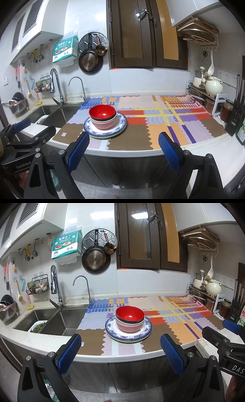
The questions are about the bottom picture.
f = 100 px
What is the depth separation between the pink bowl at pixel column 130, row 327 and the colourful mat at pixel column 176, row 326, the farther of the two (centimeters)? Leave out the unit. 8.0
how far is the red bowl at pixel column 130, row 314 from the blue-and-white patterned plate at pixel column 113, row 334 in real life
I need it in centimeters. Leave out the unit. 11.9
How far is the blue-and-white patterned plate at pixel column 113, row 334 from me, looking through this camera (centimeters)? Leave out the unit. 37.1
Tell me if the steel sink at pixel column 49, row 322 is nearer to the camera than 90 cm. yes
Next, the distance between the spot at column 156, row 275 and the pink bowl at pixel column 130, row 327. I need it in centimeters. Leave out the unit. 58.5
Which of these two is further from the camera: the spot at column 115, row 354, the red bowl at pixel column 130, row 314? red bowl at pixel column 130, row 314
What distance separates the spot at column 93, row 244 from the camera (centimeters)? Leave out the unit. 61.5
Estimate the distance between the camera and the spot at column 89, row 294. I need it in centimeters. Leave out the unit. 69.1
